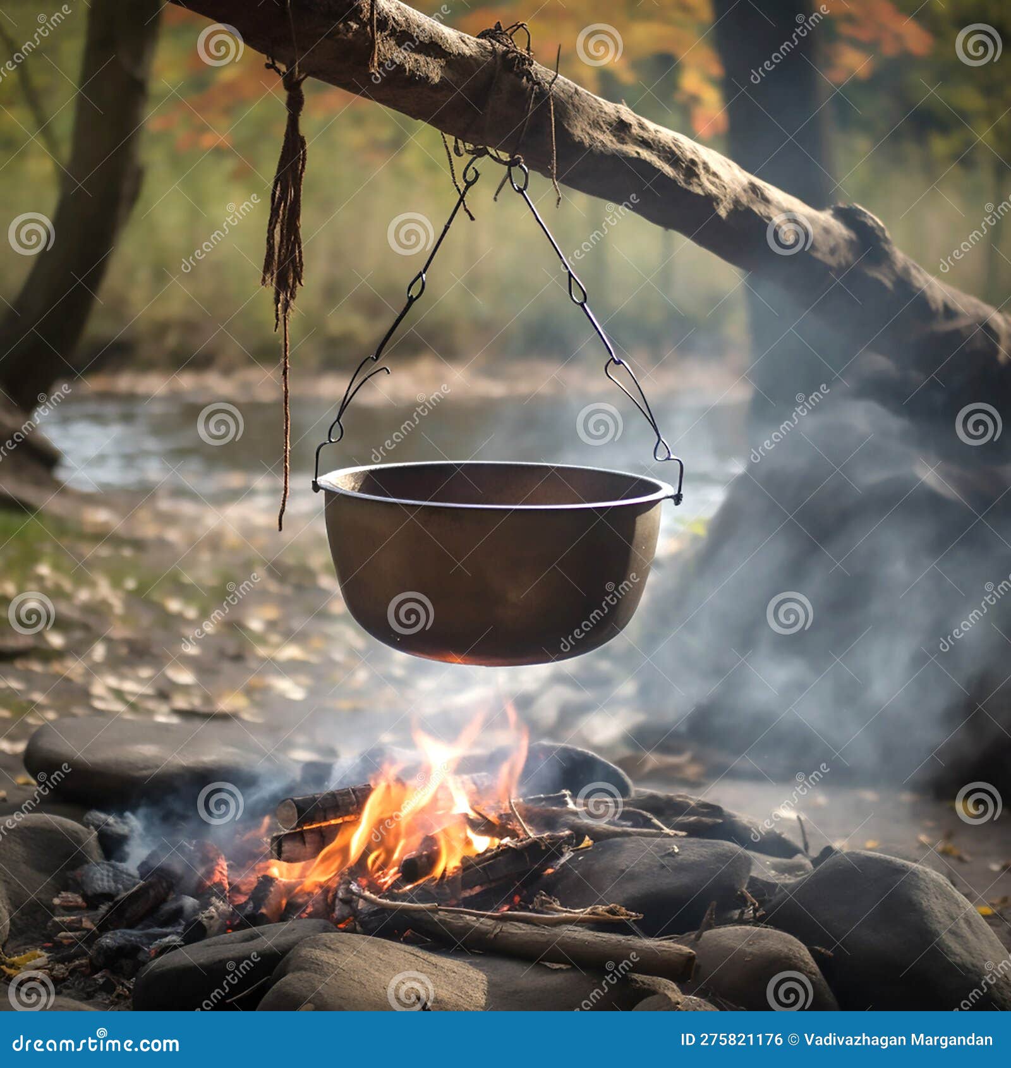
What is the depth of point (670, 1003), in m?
2.95
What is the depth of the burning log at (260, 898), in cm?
359.6
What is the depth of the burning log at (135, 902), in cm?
363.7
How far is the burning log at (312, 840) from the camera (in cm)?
371.5
